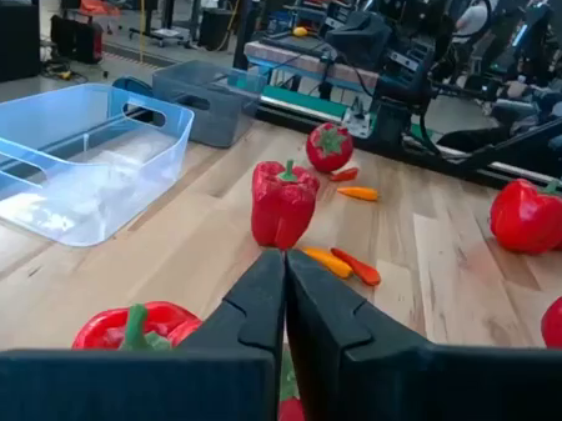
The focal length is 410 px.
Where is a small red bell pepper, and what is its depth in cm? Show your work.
Pixel: (531, 215)
Edge pixels: (514, 251), (543, 194)
Size in the image = √((543 - 514)² + (251 - 194)²) = 64 px
Real size ≈ 7.3 cm
Depth = focal length × real size / size in the image = 410 × 7.3 / 64 = 46.8 cm
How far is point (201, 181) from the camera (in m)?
0.488
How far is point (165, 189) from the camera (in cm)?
44.1
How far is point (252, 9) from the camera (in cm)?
274.1
